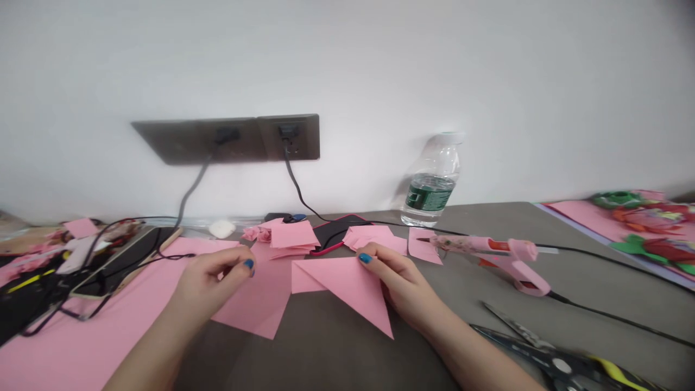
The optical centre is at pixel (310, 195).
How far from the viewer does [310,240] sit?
29.1 cm

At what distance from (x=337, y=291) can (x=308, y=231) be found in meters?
0.146

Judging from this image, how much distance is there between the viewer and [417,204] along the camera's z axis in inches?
11.81

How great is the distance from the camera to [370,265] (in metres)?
0.192

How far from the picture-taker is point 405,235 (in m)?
0.311

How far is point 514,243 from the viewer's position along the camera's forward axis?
0.193 meters

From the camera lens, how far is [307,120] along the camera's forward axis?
0.764ft

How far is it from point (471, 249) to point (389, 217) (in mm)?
156

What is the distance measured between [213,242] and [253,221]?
0.091m

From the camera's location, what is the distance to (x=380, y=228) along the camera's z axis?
1.068ft

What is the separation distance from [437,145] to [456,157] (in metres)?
0.033

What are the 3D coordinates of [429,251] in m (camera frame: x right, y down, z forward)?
(0.192, 0.120, 0.274)

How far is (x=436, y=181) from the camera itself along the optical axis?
10.83 inches

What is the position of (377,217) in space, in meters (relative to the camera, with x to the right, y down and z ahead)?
(0.149, 0.062, 0.379)

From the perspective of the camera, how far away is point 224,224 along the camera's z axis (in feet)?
1.126

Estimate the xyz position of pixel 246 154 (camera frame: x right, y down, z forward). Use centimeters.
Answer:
(-10.3, -8.8, 27.1)
